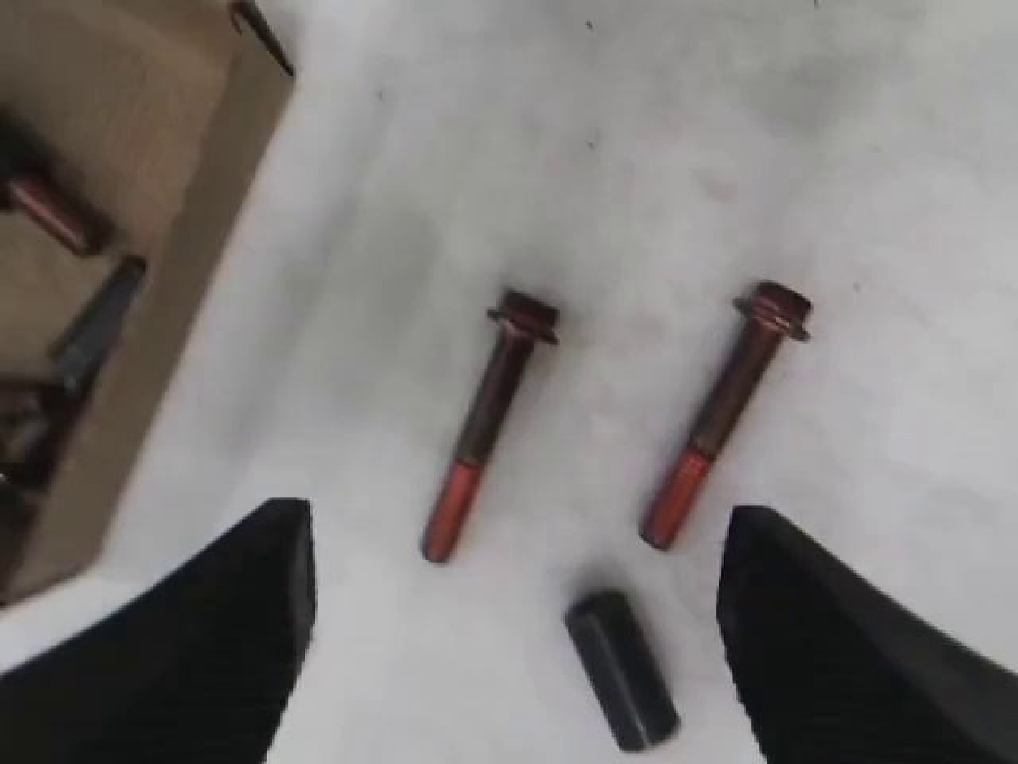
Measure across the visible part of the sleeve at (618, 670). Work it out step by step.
Actual size ≈ 1.7 cm
Opposite edges: (591, 683), (652, 656)
Size in pixels = √((652 - 591)² + (683 - 656)²) = 67 px
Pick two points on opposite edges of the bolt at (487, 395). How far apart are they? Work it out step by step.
Actual size ≈ 6.4 cm
Opposite edges: (432, 506), (536, 299)
Size in pixels = √((536 - 432)² + (506 - 299)²) = 232 px
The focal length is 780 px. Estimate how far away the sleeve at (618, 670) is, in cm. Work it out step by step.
Depth = focal length · actual size / size in pixels = 780 · 1.7 / 67 = 19.8 cm
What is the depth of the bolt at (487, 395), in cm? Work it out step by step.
Depth = focal length · actual size / size in pixels = 780 · 6.4 / 232 = 21.5 cm
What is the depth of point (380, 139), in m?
0.223
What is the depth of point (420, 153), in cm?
22.2
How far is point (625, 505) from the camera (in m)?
0.214
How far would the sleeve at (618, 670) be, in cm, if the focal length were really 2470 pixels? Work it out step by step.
Depth = focal length · actual size / size in pixels = 2470 · 1.7 / 67 = 62.7 cm
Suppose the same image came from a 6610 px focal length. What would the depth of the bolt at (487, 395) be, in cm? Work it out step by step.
Depth = focal length · actual size / size in pixels = 6610 · 6.4 / 232 = 182.3 cm
